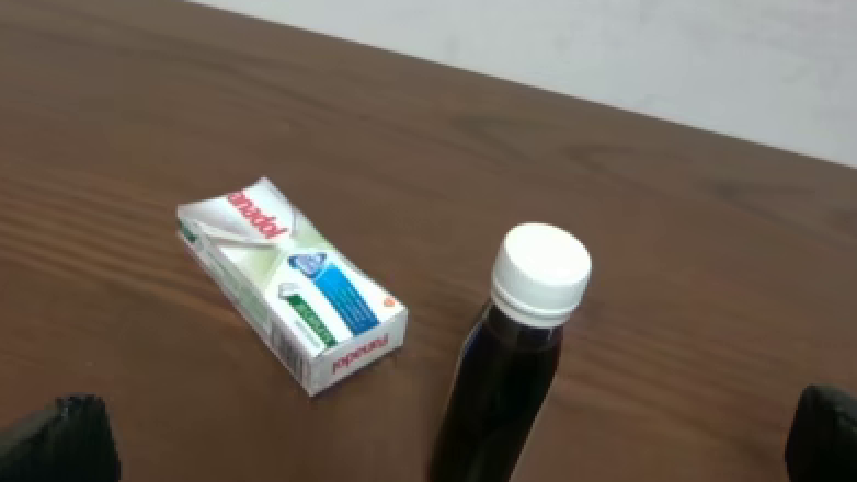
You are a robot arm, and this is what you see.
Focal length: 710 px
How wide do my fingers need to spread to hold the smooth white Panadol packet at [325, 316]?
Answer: 4.8 cm
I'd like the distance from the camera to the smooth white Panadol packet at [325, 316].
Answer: 29.5 cm
